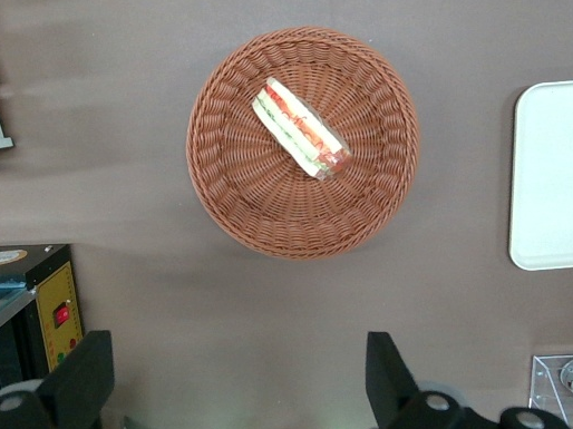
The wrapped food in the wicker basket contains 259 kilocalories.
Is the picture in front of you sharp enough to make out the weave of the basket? Yes, the image is in focus and the weave shows clearly.
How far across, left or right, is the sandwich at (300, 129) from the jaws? Right: 4.3 cm
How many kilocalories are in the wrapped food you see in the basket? It contains 259 kilocalories.
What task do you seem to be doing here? Moving a wrapped sandwich
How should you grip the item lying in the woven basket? Gently, without squashing it
